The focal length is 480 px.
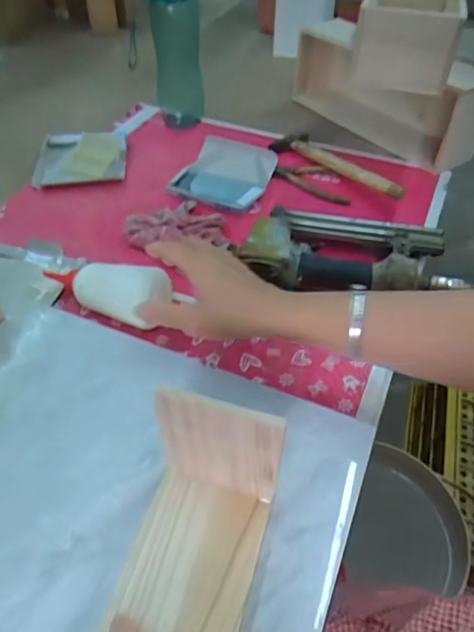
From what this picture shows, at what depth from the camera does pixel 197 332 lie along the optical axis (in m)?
0.422

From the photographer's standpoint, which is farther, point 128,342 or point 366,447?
point 128,342

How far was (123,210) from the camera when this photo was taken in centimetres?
70.5

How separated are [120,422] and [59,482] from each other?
0.215 feet

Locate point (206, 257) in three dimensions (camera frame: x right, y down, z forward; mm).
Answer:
(-28, -53, 434)

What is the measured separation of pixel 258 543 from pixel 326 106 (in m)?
0.848

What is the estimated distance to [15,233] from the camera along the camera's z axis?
2.172 feet

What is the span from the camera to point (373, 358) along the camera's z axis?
387 mm

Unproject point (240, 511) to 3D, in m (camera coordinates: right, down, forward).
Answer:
(0.003, 0.151, 0.371)

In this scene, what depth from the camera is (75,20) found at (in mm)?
1238

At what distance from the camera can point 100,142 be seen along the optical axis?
2.443 feet

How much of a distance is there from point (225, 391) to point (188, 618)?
0.586 ft

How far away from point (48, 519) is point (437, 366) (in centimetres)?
31.6

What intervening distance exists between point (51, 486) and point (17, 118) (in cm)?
81.9

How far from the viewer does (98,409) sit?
0.425 m

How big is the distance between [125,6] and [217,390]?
119.6 cm

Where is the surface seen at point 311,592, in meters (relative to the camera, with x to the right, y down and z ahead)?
(0.052, 0.194, 0.337)

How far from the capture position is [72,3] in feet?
4.093

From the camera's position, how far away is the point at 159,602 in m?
0.342

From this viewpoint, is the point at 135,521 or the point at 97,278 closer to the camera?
the point at 135,521

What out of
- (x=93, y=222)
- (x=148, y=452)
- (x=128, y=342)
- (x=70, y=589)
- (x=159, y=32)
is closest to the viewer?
(x=70, y=589)

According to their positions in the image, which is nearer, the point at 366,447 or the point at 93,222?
the point at 366,447

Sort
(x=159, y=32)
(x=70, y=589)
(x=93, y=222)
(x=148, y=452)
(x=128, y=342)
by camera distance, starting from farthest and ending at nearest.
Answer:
(x=159, y=32) → (x=93, y=222) → (x=128, y=342) → (x=148, y=452) → (x=70, y=589)
